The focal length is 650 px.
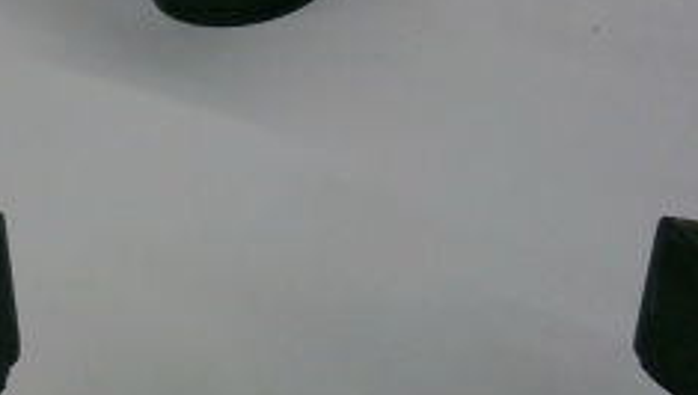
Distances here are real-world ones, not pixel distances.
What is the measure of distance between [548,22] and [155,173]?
15.1 cm

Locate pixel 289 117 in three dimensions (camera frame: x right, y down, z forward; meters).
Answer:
(-0.020, -0.027, 0.216)

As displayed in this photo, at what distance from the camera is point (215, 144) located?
0.209m

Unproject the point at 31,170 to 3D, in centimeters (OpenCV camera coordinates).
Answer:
(-10.6, -0.9, 20.3)

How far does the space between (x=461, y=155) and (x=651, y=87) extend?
0.068m

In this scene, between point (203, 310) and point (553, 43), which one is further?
point (553, 43)

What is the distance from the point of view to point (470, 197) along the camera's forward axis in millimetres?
189

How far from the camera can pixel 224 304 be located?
0.167 m

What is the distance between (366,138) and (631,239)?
79mm

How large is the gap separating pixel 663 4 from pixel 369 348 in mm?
177

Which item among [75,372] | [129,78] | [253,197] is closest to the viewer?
[75,372]

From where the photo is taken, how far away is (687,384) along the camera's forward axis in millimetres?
86

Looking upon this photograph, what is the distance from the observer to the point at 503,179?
19.3 centimetres

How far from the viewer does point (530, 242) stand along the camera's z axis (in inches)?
7.01

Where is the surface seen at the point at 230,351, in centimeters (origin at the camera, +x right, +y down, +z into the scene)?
(-3.0, 3.8, 15.7)

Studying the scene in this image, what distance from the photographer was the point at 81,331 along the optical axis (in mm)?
162

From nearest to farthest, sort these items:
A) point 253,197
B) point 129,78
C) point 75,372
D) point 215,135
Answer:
point 75,372 < point 253,197 < point 215,135 < point 129,78

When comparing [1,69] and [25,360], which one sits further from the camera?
[1,69]

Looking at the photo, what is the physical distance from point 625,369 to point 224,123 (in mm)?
137

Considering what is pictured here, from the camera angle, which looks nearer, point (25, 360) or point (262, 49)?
point (25, 360)

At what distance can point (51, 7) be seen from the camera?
27.5 cm

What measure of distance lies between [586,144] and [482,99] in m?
0.035

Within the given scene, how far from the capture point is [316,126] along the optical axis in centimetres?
21.3
